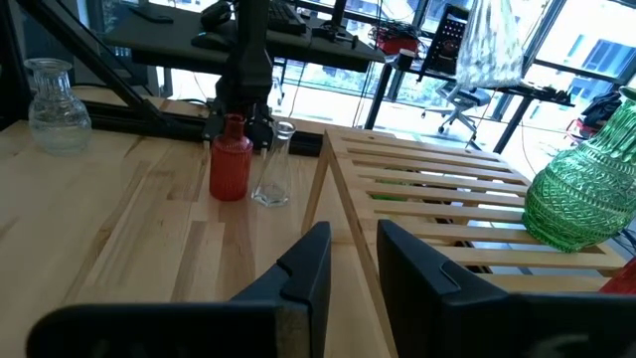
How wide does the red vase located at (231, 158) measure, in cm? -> 5.4 cm
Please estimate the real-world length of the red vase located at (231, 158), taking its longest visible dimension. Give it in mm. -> 129 mm
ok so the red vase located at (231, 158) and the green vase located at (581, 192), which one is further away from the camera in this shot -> The red vase
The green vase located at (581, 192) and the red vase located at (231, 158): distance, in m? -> 0.401 m
